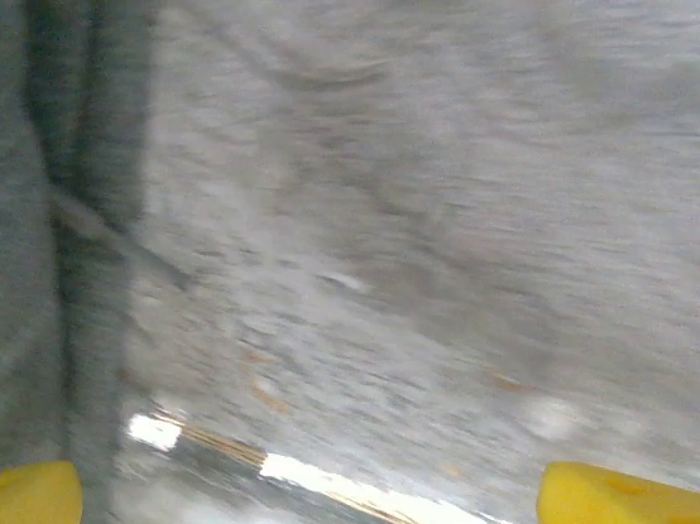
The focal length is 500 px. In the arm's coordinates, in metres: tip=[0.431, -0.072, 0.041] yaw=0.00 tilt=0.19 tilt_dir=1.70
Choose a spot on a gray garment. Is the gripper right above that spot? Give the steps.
Gray garment: at (19, 97)
Going straight down, the gripper lands at: (310, 438)
Error right in the image ≈ -0.047 m
Error up in the image ≈ 0.069 m
Image right, in the arm's axes = (cos(yaw), sin(yaw)) = (cos(0.00), sin(0.00)) = (1.000, 0.000)
Image up, in the arm's axes = (-sin(yaw), cos(yaw)) = (0.000, 1.000)
Move = error right * image right + error up * image up = -0.047 * (1.000, 0.000) + 0.069 * (0.000, 1.000) = (-0.047, 0.069) m
New position = tip + move = (0.431, -0.072) + (-0.047, 0.069) = (0.384, -0.003) m
Distance to move = sqrt((-0.047)^2 + 0.069^2) = 0.083 m
Lined up (within 0.02 m)? 0.083 >= 0.02, so no
